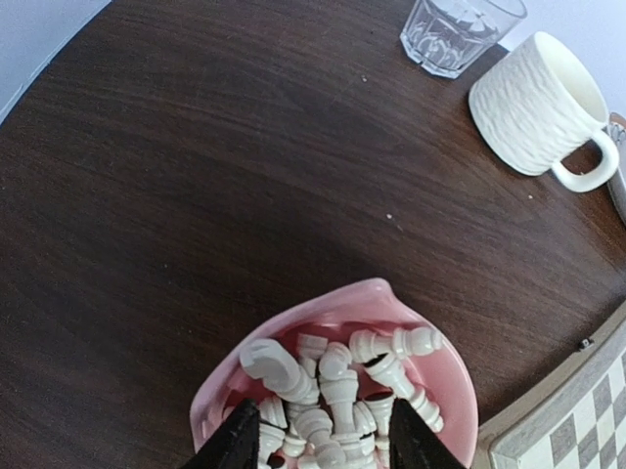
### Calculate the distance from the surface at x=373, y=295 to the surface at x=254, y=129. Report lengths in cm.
around 12.7 cm

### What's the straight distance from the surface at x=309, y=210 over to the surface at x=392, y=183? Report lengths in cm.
around 5.9 cm

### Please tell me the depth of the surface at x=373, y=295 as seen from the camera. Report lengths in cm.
around 12.1 cm

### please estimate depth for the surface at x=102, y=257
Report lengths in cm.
around 14.6 cm

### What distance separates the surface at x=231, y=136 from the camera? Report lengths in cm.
around 18.4 cm

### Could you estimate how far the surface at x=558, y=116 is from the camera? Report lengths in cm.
around 17.7 cm

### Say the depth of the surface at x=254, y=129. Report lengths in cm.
around 18.9 cm

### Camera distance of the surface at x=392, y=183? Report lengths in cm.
around 20.3 cm

